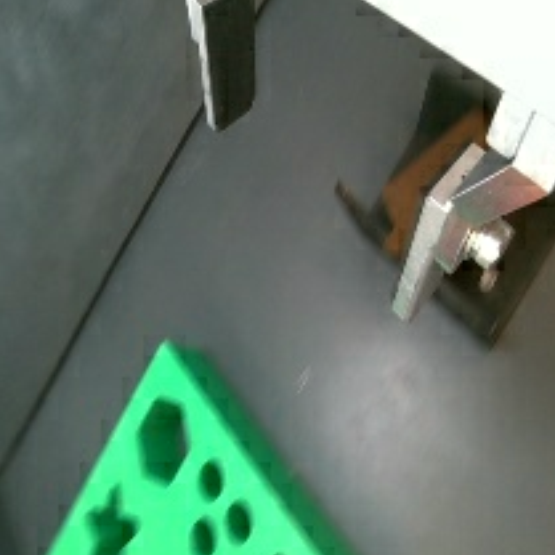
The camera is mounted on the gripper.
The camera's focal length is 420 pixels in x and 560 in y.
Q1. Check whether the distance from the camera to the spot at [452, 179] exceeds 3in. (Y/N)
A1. Y.

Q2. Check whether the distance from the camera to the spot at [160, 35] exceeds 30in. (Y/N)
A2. N.

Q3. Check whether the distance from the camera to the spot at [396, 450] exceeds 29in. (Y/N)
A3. N.

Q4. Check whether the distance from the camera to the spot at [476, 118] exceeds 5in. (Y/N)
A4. Y.

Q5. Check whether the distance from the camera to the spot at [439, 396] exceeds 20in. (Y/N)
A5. N.

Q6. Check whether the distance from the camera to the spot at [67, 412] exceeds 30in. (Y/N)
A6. N.

